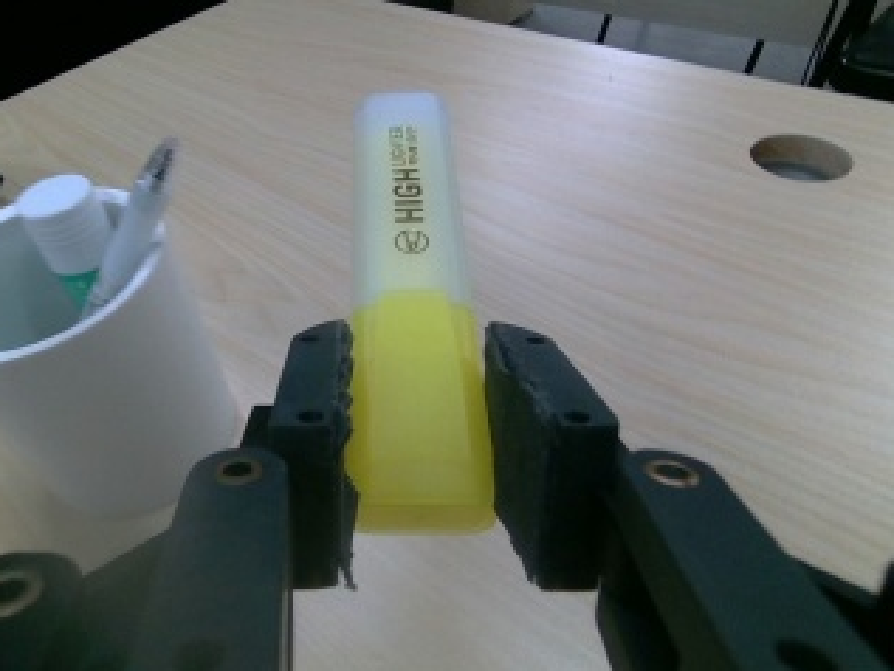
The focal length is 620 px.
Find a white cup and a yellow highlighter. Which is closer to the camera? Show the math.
White cup: pixel (100, 390), depth ~ 18.8 cm
Yellow highlighter: pixel (418, 446), depth ~ 9.3 cm
Comparison: 9.3 < 18.8
Answer: yellow highlighter
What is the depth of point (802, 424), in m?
0.230
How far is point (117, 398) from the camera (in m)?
0.194
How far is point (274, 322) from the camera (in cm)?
30.1
